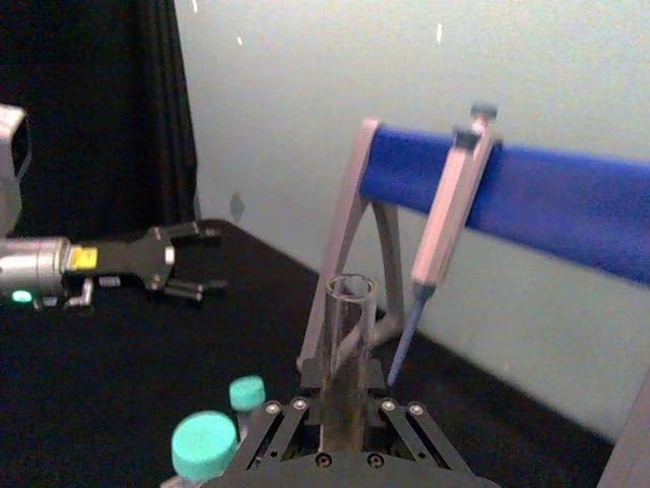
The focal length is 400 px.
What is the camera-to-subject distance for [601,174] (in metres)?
0.244

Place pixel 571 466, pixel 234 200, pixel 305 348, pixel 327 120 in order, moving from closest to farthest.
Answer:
pixel 571 466
pixel 305 348
pixel 327 120
pixel 234 200

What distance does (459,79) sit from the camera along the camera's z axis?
16.65 inches

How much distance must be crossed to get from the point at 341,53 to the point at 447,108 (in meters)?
0.187

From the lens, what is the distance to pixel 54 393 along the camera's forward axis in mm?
401

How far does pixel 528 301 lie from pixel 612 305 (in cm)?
7.5

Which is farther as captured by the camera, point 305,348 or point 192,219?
point 192,219

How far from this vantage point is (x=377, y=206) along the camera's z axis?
1.429 ft

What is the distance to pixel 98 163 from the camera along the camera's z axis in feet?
2.900

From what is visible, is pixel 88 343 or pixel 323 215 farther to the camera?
pixel 323 215

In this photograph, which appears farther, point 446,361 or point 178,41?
point 178,41

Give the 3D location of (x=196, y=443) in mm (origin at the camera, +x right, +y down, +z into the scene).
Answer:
(-66, 104, 207)

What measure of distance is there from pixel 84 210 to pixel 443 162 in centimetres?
84.8

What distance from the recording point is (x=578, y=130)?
34.9 cm

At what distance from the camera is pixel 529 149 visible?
11.10 inches

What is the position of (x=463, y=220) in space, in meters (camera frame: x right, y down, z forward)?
(0.106, -0.018, 0.299)

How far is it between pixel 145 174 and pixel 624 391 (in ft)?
3.198

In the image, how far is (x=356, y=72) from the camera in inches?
20.84

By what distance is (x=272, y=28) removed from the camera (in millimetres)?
643

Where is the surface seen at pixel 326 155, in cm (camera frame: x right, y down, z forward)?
(0.6, -13.7, 61.5)

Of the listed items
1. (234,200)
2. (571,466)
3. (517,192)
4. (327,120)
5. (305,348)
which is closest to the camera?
(517,192)

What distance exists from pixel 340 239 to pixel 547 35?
0.859 feet

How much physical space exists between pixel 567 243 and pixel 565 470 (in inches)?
8.69
